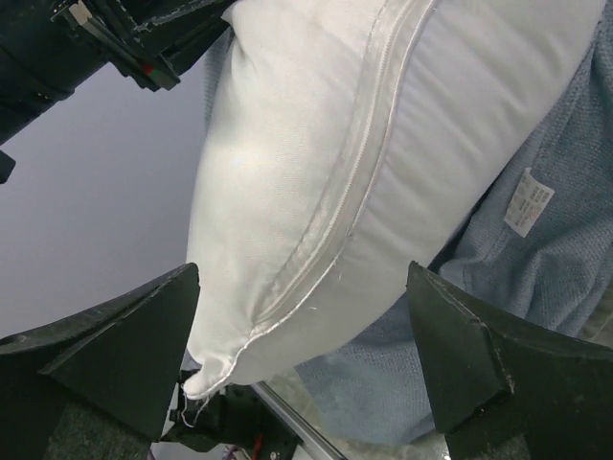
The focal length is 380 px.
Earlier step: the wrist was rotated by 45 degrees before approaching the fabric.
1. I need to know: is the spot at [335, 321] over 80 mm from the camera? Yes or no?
yes
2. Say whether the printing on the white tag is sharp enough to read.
No, it is too blurry to read
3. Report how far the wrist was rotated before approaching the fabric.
45 degrees
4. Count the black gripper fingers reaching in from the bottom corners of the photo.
Two
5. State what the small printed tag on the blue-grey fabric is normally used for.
It normally gives information about the fabric item, such as its material and care instructions.
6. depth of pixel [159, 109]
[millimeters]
714
